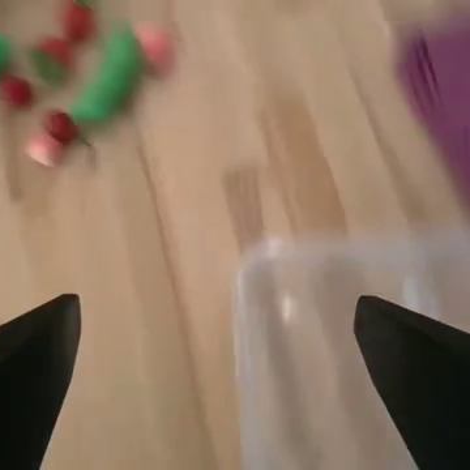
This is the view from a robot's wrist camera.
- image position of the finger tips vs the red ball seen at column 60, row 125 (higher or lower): Lower.
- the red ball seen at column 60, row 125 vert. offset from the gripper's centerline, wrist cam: Up 2.6 centimetres.
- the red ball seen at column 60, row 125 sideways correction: Left 10.8 centimetres.
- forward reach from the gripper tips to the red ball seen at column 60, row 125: 25.2 centimetres.
